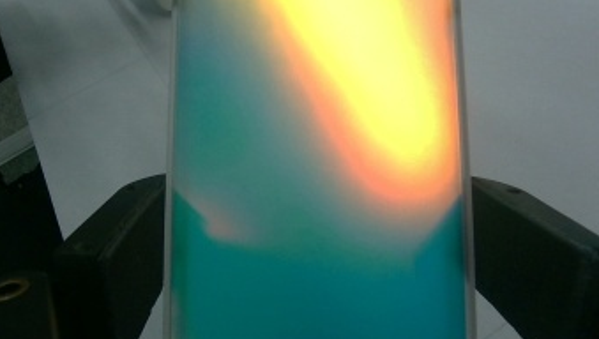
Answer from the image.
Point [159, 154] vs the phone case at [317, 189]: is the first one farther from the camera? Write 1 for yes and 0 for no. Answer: 1
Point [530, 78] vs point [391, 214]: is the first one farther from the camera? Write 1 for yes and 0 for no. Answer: 1
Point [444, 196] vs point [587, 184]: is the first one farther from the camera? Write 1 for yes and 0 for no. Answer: 0
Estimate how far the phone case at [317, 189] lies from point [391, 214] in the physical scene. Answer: 16 millimetres.
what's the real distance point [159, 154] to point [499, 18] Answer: 267 millimetres.
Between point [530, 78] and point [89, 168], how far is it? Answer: 306 millimetres.
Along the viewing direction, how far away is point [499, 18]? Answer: 294 millimetres.
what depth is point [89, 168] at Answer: 263 millimetres.
